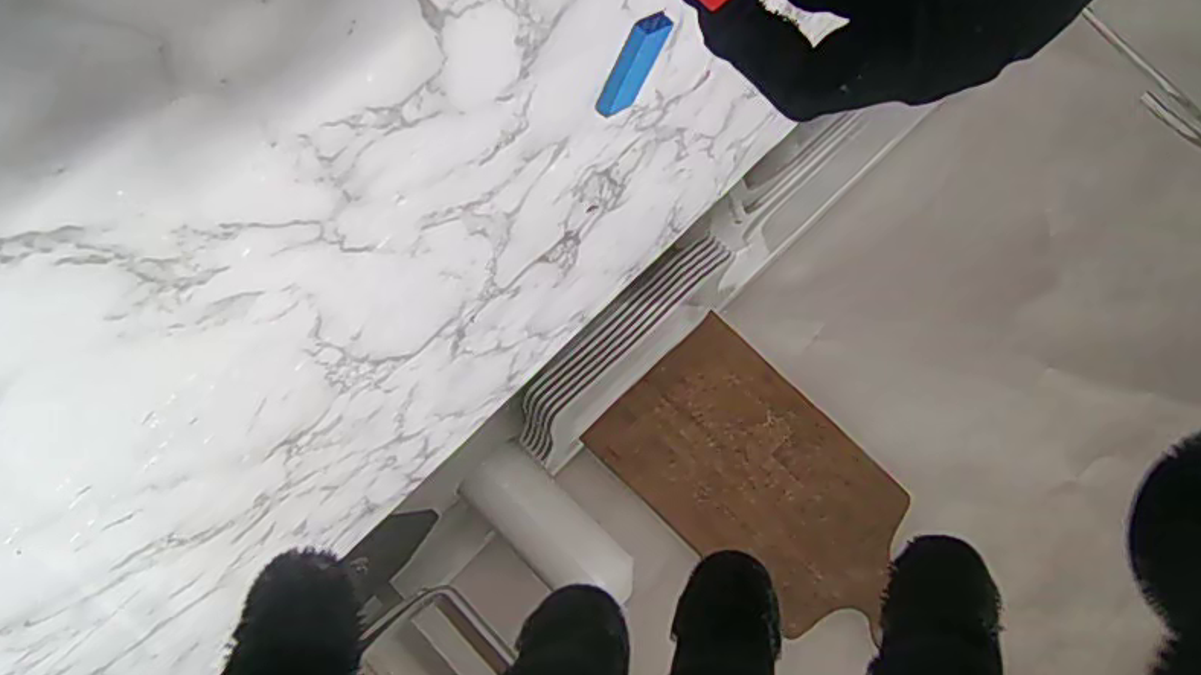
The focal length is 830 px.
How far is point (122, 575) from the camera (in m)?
0.316
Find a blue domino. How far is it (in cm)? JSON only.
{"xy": [651, 29], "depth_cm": 31.8}
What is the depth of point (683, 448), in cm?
75.6
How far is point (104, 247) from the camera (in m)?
0.179
